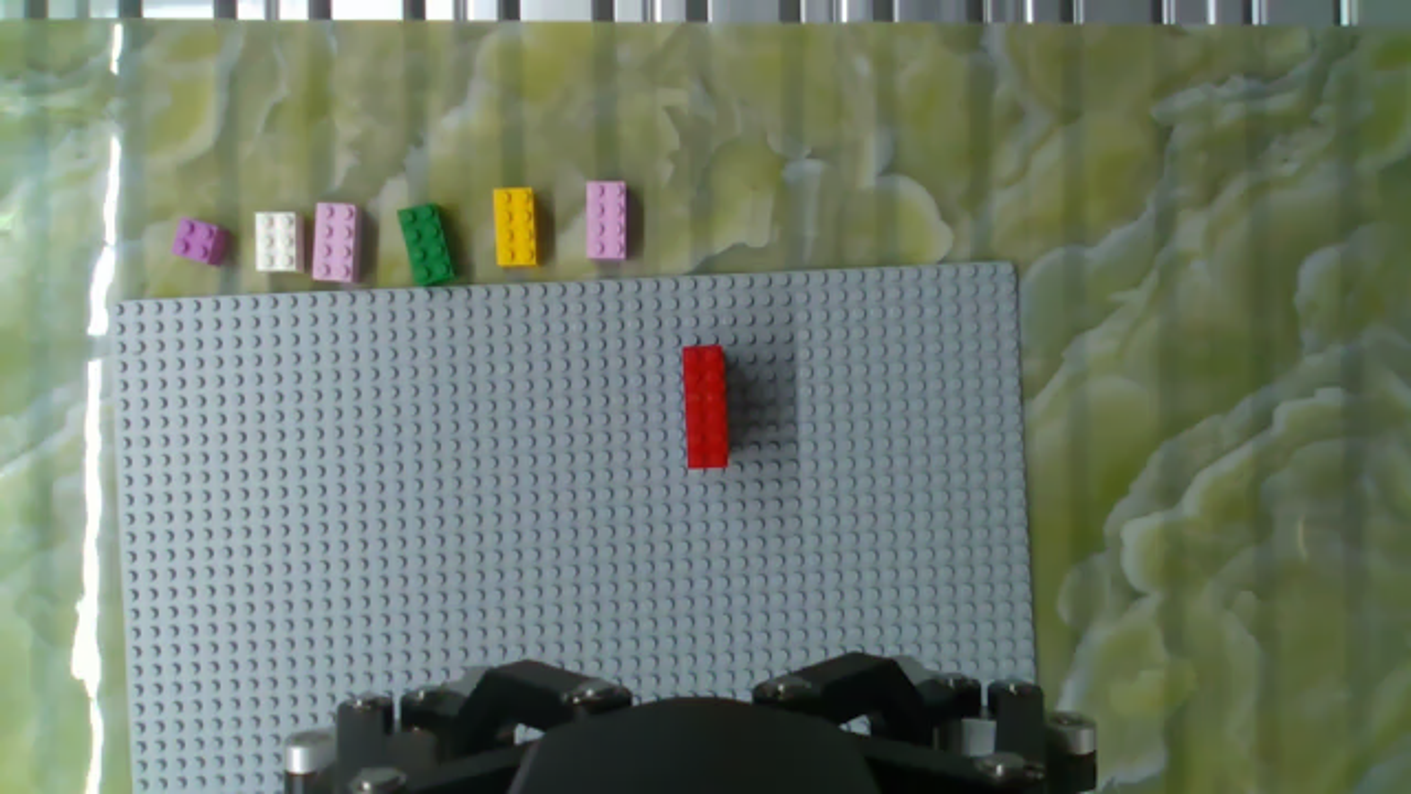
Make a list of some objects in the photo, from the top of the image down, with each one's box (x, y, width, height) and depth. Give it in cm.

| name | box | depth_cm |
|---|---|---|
| pink lego brick | [586, 181, 40, 79] | 41.8 |
| yellow lego brick | [494, 187, 44, 80] | 41.6 |
| pink lego brick | [311, 203, 48, 79] | 41.3 |
| green lego brick | [399, 205, 55, 82] | 41.4 |
| white lego brick | [256, 212, 50, 61] | 41.3 |
| pink lego brick | [172, 218, 57, 47] | 41.1 |
| gray lego baseplate | [112, 265, 922, 527] | 42.1 |
| red lego brick | [683, 346, 47, 124] | 38.0 |

